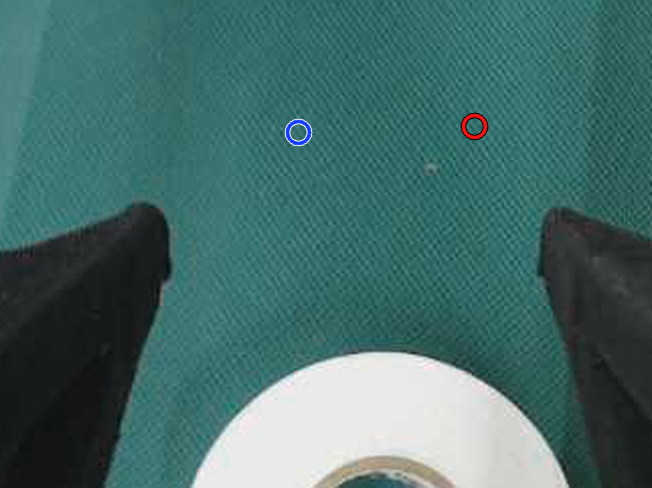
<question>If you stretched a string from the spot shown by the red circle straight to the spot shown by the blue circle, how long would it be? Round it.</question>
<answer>4 cm</answer>
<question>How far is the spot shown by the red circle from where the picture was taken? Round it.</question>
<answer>28 cm</answer>
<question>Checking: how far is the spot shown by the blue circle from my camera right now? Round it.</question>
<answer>28 cm</answer>
